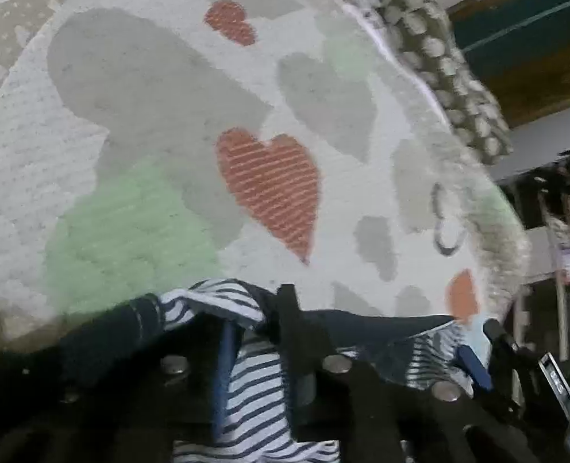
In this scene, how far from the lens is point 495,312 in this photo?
56.2 centimetres

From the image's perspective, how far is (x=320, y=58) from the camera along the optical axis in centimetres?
29.8

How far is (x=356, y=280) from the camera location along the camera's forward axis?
27.0 cm

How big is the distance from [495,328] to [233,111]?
0.960 feet

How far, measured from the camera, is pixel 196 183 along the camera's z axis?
184mm

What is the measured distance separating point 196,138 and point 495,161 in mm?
671

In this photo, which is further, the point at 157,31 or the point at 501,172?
the point at 501,172

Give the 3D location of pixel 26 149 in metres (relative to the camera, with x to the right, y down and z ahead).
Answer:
(-0.110, -0.033, 0.118)

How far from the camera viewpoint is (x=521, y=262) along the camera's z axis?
53.9 centimetres

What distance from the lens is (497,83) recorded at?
247.6cm

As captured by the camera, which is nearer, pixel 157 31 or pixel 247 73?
pixel 157 31

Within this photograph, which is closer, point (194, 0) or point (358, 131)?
point (194, 0)

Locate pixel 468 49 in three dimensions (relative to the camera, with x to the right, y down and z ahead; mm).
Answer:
(1642, -1537, 2479)

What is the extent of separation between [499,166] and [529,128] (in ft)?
1.542

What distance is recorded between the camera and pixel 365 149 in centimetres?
32.4

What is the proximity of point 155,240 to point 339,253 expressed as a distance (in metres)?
0.144

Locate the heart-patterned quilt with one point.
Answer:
(157, 139)

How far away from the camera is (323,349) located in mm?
90

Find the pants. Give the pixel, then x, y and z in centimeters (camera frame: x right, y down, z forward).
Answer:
(255, 427), at (-1.2, 9.2, 14.8)
